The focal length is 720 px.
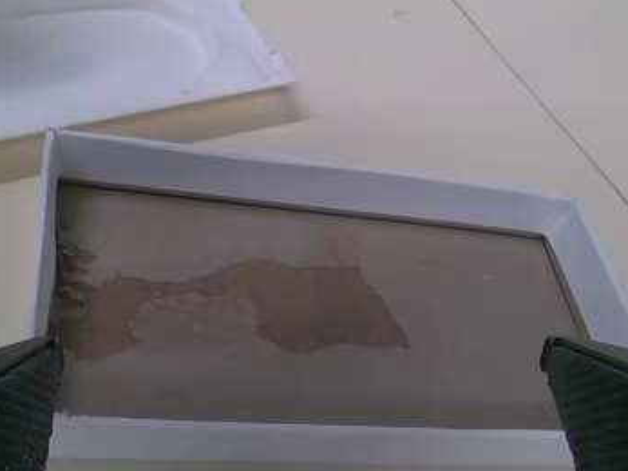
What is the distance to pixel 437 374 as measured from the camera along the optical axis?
215mm

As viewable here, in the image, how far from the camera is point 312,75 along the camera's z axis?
302 millimetres

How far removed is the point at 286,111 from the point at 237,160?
0.188ft

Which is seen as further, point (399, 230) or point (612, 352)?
point (399, 230)

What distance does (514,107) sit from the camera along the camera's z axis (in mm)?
332

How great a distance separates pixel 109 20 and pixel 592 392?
246 mm

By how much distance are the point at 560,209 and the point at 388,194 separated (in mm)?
70

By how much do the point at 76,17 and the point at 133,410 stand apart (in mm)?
171

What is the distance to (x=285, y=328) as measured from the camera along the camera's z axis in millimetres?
209

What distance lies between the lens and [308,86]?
0.296 metres

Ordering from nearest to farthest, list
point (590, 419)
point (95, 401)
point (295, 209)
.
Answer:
point (590, 419), point (95, 401), point (295, 209)

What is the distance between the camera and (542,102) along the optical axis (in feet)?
1.128

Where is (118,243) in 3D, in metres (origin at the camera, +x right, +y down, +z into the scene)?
(-0.058, 0.002, 0.209)

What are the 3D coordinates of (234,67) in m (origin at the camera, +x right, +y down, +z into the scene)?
(-0.031, -0.065, 0.284)

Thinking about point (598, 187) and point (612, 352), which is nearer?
point (612, 352)

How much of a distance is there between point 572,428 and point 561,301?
167 millimetres

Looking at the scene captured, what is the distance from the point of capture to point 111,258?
0.672ft

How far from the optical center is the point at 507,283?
253 millimetres

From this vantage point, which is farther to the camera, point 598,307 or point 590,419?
point 598,307

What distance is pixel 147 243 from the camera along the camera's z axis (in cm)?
21.4

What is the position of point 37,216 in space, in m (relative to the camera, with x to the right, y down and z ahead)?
(-0.082, -0.006, 0.206)

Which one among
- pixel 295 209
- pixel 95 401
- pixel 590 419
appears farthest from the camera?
pixel 295 209

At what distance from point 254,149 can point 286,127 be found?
0.070ft
